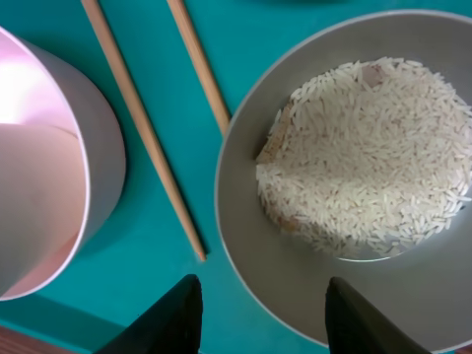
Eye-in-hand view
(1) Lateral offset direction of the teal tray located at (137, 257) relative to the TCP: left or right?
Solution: Left
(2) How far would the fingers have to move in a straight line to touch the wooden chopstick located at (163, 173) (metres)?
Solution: 0.09 metres
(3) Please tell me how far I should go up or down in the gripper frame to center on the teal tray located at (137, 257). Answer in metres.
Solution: 0.05 metres down
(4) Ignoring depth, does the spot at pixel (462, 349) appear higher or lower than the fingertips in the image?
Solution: Lower
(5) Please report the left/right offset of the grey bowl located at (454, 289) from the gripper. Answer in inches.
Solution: 3 inches to the right
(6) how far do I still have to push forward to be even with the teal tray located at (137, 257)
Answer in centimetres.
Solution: 7 centimetres
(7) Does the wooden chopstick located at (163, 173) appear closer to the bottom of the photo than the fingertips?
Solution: No
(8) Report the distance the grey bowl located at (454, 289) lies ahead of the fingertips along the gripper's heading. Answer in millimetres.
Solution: 23 millimetres
